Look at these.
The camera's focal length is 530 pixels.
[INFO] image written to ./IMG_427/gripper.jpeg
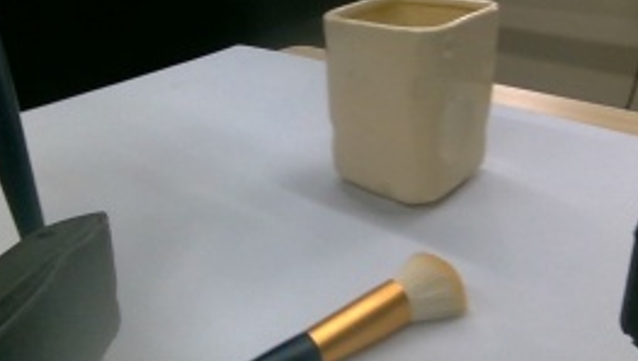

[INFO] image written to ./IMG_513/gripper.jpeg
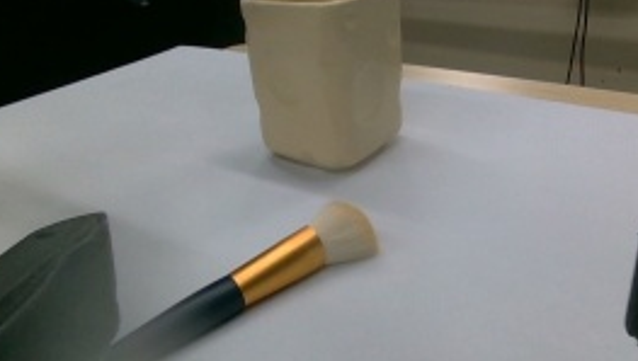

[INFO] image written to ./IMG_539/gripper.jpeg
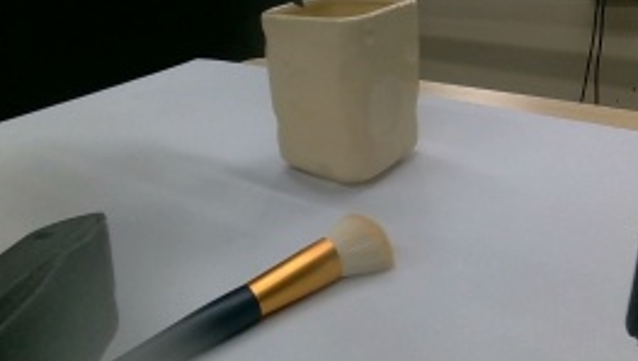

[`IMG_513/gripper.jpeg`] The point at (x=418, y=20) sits 1.646m from the camera.
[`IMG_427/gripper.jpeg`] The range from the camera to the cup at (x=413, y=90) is 0.278m.
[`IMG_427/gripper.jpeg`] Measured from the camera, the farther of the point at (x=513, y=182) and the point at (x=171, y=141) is the point at (x=171, y=141).
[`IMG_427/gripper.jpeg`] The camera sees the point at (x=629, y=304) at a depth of 0.087m.
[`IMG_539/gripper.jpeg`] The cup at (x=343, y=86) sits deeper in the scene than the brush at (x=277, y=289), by 0.071m.
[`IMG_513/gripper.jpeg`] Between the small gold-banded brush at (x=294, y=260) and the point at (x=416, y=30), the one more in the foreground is the small gold-banded brush at (x=294, y=260).
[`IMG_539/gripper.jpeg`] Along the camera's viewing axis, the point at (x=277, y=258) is 0.288m out.
